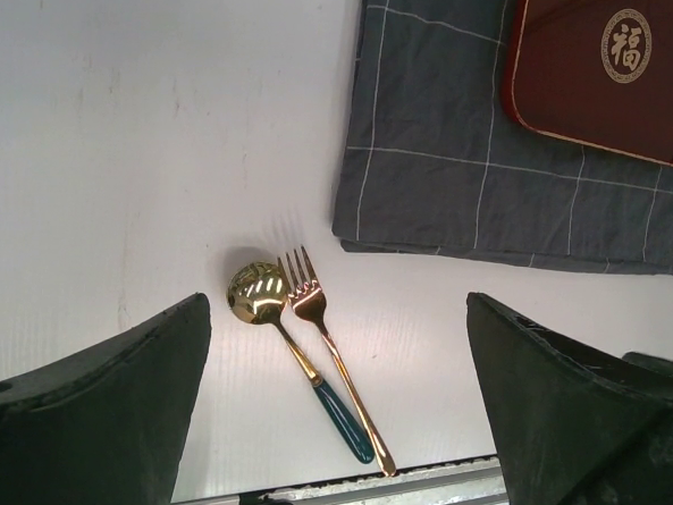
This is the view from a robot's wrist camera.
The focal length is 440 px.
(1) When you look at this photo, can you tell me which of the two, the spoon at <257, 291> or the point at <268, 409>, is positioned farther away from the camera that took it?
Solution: the point at <268, 409>
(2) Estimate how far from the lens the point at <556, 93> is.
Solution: approx. 33.2 centimetres
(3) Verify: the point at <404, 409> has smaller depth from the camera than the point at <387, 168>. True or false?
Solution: false
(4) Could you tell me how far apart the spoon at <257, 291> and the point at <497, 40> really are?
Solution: approx. 23.9 centimetres
